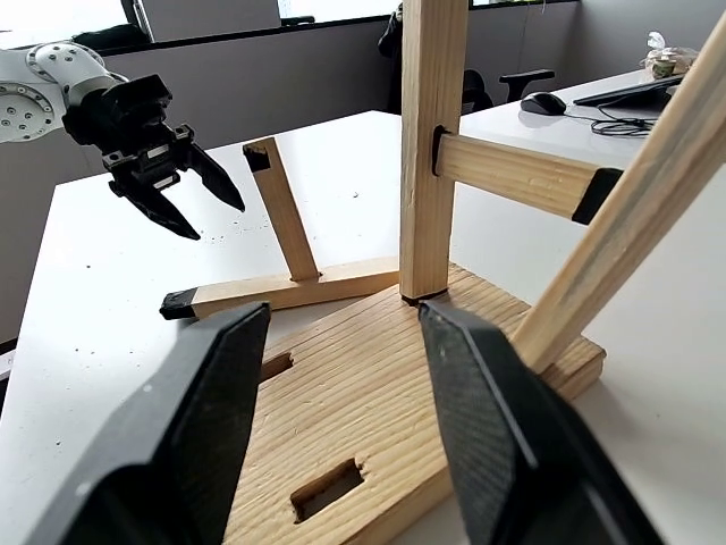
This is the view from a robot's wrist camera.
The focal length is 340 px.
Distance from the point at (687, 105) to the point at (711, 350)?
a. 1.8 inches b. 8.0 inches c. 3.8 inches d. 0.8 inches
b
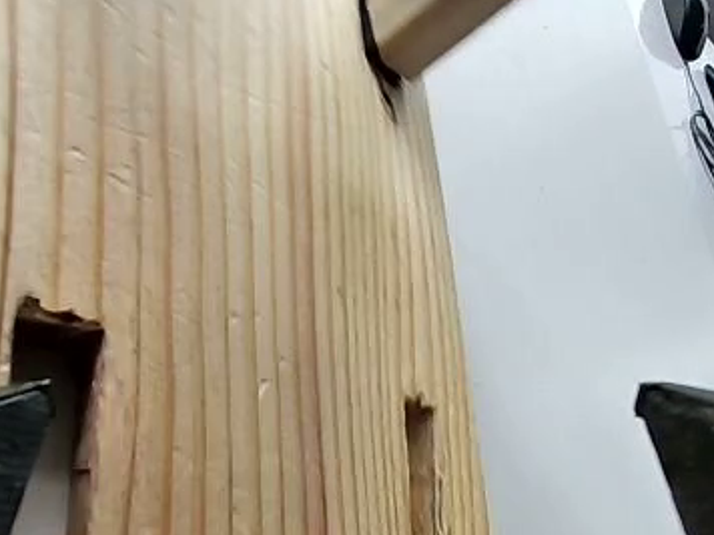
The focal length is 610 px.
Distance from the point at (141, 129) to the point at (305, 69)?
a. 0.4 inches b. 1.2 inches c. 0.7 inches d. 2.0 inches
d
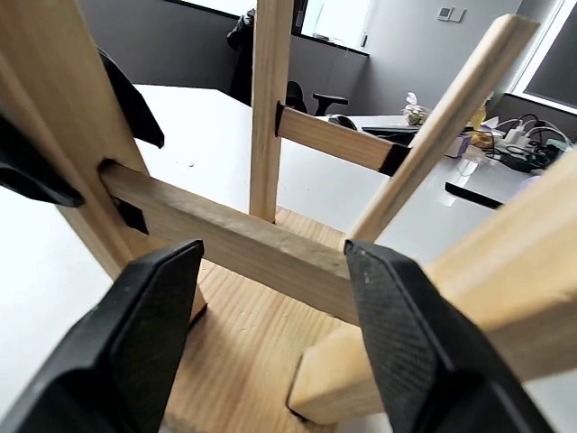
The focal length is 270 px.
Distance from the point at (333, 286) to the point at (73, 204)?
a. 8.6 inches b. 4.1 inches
b
